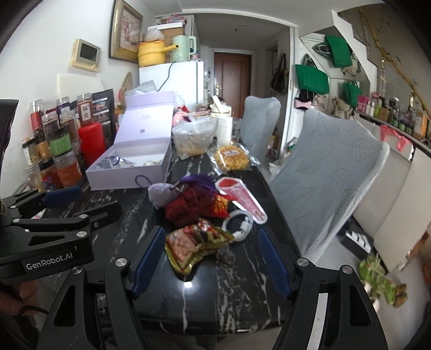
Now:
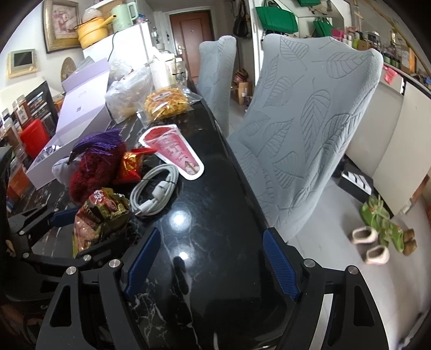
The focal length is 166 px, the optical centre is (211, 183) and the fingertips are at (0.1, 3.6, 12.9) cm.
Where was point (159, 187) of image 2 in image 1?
[246, 225]
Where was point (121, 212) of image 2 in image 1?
[224, 240]
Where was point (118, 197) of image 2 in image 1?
[217, 228]
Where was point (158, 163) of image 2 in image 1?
[233, 206]
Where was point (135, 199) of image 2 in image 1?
[224, 229]
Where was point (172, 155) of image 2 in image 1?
[245, 204]
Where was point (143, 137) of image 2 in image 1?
[218, 183]
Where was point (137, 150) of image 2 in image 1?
[224, 195]
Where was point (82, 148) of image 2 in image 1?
[187, 182]
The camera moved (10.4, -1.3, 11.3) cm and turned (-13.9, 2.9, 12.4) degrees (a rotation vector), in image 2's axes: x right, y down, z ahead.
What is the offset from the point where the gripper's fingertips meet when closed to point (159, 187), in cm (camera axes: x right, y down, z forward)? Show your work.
Match in image 1: (246, 225)
Lens distortion: small
Corrected for the turn = (246, 225) rotated by (13.9, -2.9, -12.4) degrees = (240, 177)
Parallax in x = 240 - 159 = 81 px
Pixels from centre = 240 - 211 = 29 px
Depth = (focal length · move right - pixels from centre · move ahead) / parallax = (166 · 10.4 - 29 · 11.3) / 81 = (1726.4 - 327.7) / 81 = 1398.7 / 81 = 17.3 cm
Right of the camera ≈ -5.6 cm
Down from the camera ≈ 0.4 cm
From the fingertips = (right, down, depth) - fingertips = (-5.6, 0.4, 17.3) - (0.1, 3.6, 12.9) = (-5.7, -3.2, 4.4) cm
Between the fingers? no
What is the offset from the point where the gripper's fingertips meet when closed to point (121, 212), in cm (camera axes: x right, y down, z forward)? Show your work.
Match in image 1: (224, 240)
Lens distortion: too large to triangulate
Estimated depth ≈ 13.3 cm
Right of the camera ≈ -8.2 cm
Down from the camera ≈ 2.6 cm
From the fingertips = (right, down, depth) - fingertips = (-8.2, 2.6, 13.3) - (0.1, 3.6, 12.9) = (-8.3, -1.0, 0.4) cm
Between the fingers? no
